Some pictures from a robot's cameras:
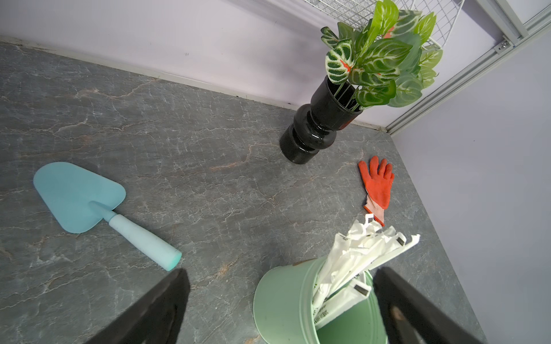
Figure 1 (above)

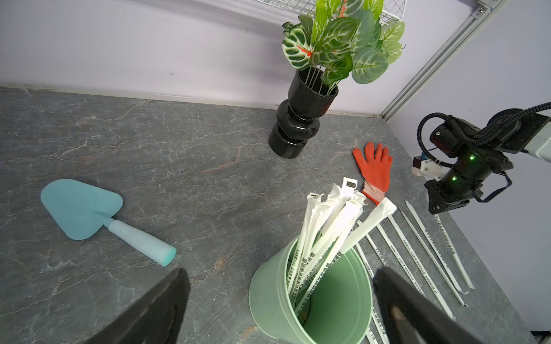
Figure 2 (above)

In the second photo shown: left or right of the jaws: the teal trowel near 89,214 Left.
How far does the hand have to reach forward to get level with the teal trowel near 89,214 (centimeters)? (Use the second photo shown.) 17cm.
